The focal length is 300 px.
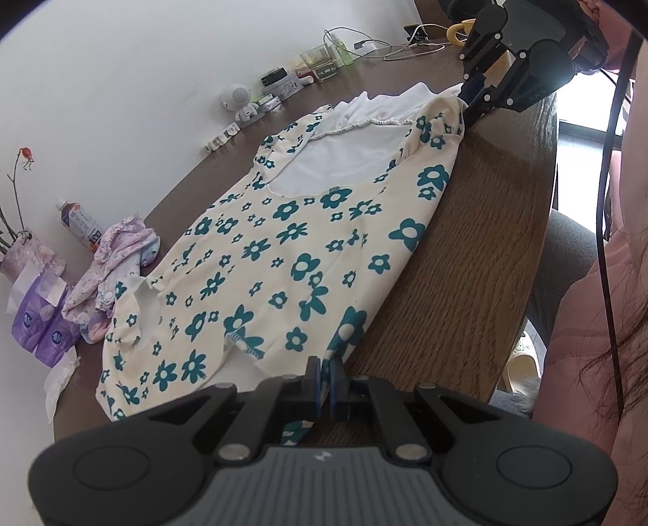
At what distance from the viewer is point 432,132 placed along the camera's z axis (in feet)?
0.772

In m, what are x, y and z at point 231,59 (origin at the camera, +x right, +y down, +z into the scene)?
(-0.275, -0.693, 0.663)

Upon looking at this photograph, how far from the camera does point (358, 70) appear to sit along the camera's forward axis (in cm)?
65.3

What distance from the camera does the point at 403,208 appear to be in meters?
0.215

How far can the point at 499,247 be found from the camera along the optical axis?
17.2cm

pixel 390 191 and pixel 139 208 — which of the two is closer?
pixel 390 191

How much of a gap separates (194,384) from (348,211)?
0.626 feet

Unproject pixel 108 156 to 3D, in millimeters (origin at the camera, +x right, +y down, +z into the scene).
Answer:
(-533, -339, 548)

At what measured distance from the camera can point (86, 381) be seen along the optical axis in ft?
1.076

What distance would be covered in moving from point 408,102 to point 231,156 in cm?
39.9

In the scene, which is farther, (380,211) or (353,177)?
(353,177)

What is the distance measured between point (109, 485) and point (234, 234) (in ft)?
1.021

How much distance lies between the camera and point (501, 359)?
0.133 meters

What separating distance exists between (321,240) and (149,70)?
0.764 metres

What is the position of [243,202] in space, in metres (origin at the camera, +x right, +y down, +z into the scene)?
(-0.103, -0.117, 0.366)

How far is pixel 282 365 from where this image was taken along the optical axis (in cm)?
18.4

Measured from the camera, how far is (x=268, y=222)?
0.308 metres

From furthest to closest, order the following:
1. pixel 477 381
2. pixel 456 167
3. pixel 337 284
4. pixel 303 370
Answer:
pixel 456 167 → pixel 337 284 → pixel 303 370 → pixel 477 381

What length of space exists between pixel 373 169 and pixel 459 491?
29.1 centimetres

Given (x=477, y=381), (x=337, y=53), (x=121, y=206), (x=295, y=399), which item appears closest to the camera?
(x=295, y=399)

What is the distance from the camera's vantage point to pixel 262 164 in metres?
0.405

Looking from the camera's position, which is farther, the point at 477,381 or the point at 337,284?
the point at 337,284

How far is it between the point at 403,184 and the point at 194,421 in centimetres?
23.2
